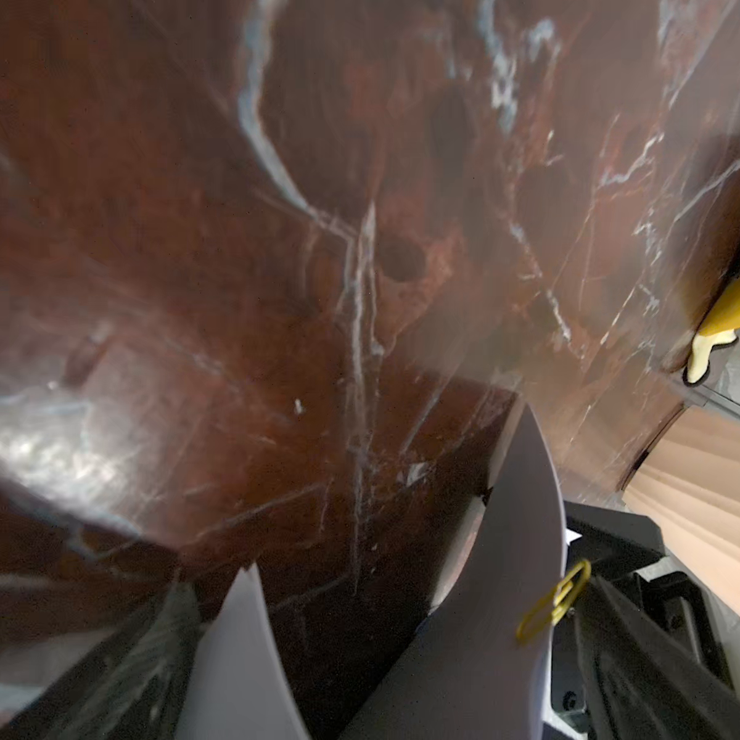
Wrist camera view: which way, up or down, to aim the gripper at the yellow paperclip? down
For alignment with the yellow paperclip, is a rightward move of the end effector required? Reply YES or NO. YES.
